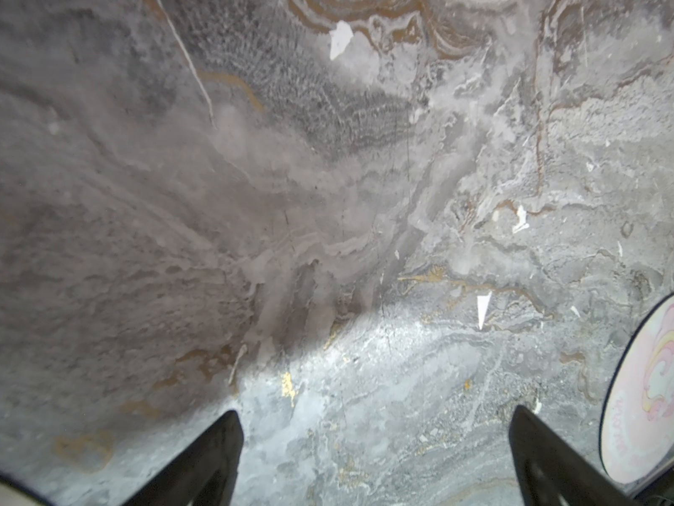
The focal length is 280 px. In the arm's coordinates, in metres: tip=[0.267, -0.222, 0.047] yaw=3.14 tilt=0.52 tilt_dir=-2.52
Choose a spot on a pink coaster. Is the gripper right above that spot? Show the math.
Pink coaster: at (653, 392)
Going straight down, the gripper lands at: (346, 367)
Offset right in the picture ≈ 0.286 m
Offset up in the picture ≈ -0.092 m
Picture right, in the arm's axes = (cos(yaw), sin(yaw)) = (cos(3.14), sin(3.14)) = (-1.000, 0.002)
Picture up, in the arm's axes = (-sin(yaw), cos(yaw)) = (-0.002, -1.000)
Move = offset right * picture right + offset up * picture up = 0.286 * (-1.000, 0.002) + (-0.092) * (-0.002, -1.000) = (-0.286, 0.093) m
Goal = tip + move = (0.267, -0.222) + (-0.286, 0.093) = (-0.019, -0.129) m
Distance to move = sqrt((-0.286)^2 + 0.093^2) = 0.301 m
Lined up (within 0.02 m)? 0.301 >= 0.02, so no
